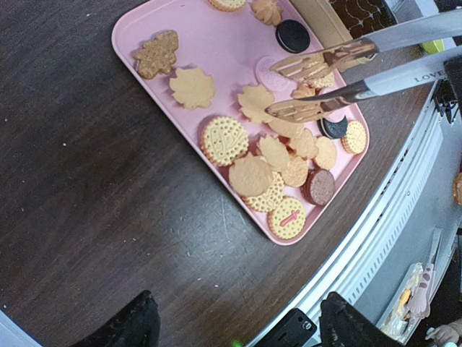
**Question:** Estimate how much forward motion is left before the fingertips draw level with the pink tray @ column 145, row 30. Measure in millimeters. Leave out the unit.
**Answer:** 177

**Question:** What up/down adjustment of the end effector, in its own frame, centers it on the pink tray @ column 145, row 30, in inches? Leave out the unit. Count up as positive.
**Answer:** 5.6

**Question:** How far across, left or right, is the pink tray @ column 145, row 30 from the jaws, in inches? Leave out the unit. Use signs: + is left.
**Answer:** 3.7

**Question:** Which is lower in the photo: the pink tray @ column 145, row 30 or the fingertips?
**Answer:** the fingertips

